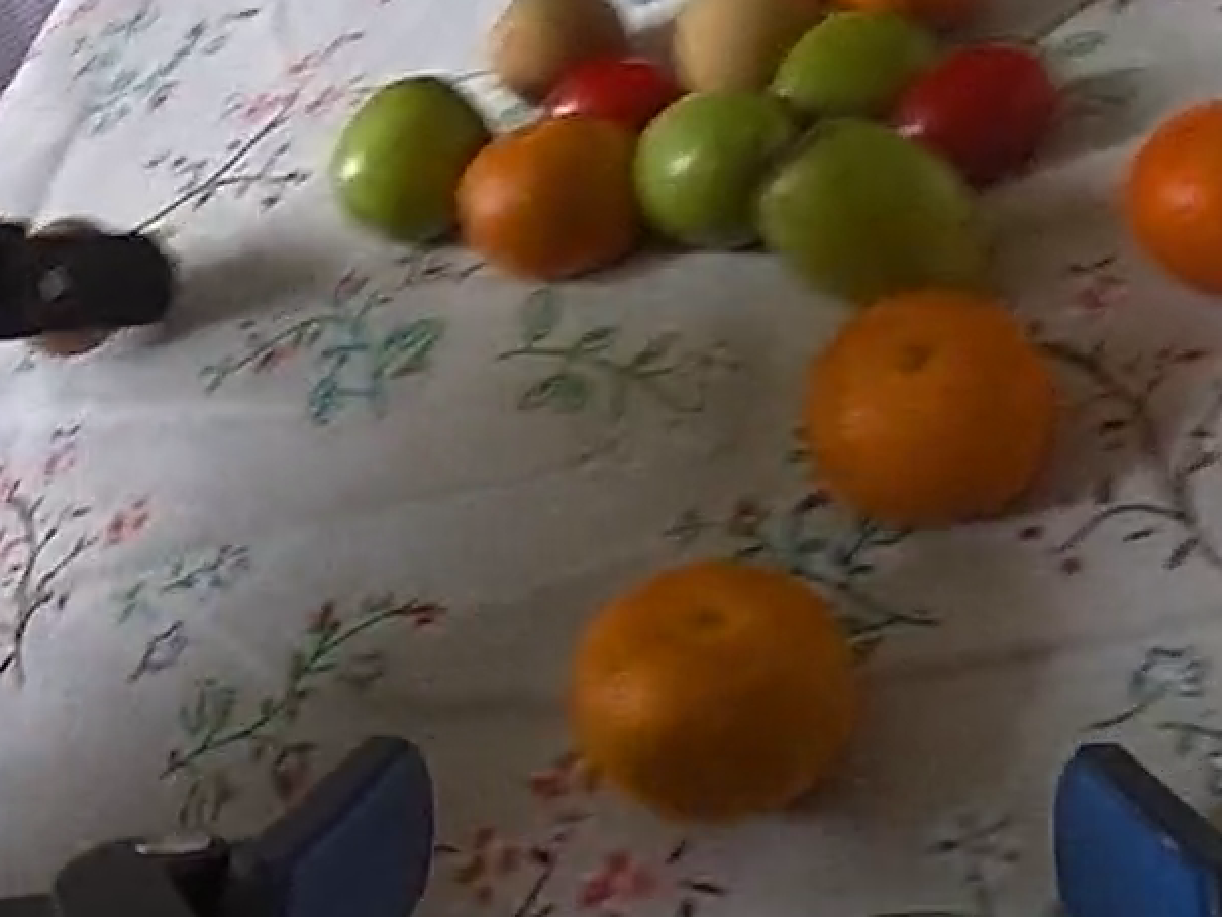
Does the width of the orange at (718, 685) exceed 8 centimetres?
no
